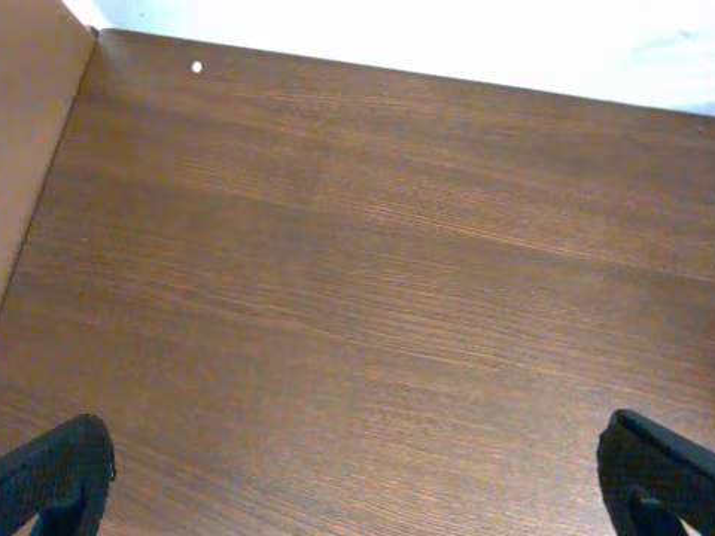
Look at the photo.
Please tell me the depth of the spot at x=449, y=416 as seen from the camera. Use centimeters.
approx. 37.4 cm
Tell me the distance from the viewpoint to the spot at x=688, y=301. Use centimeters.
approx. 38.0 cm
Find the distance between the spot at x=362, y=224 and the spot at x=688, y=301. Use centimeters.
approx. 27.1 cm
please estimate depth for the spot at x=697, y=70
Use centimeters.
approx. 36.6 cm
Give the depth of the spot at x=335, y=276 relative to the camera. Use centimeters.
approx. 40.5 cm
